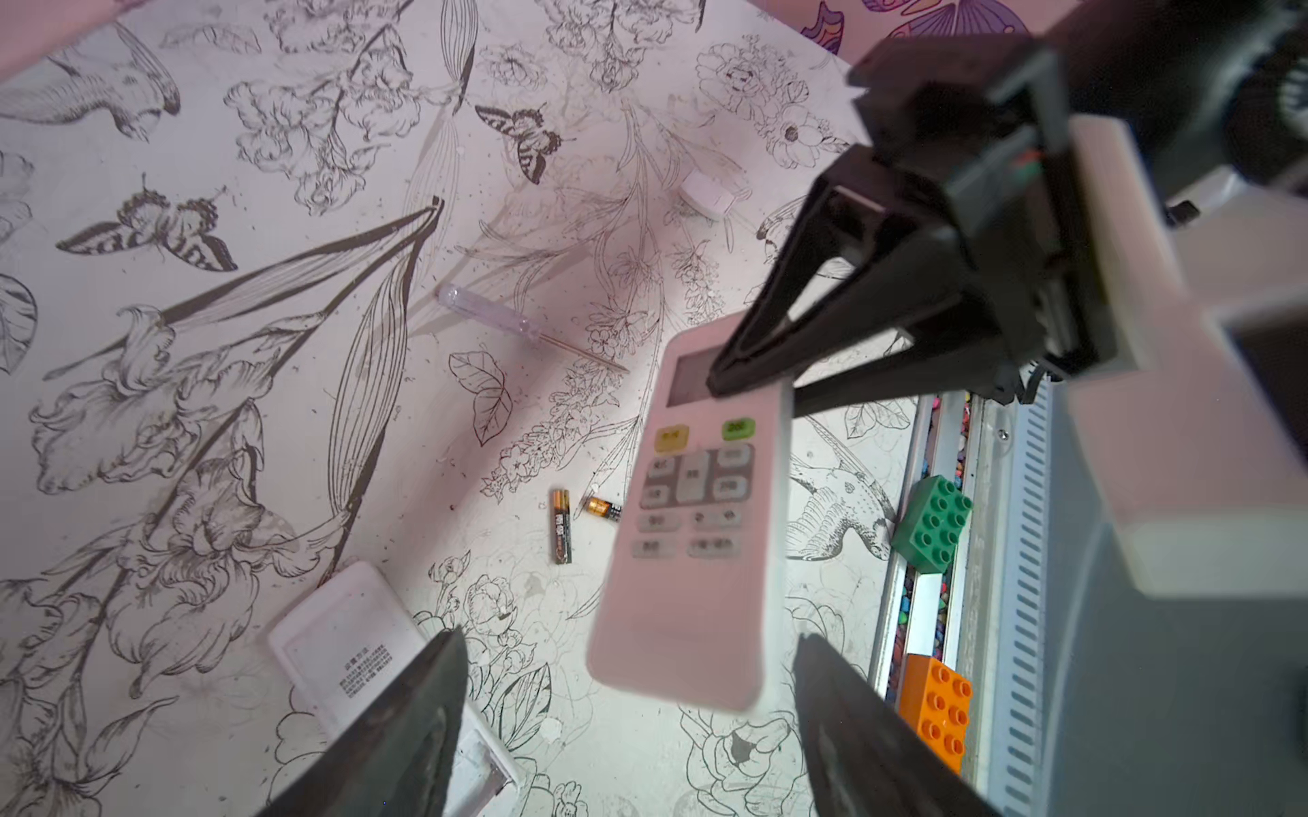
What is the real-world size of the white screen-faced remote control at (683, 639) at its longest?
8.9cm
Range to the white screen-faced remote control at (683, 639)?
11.9cm
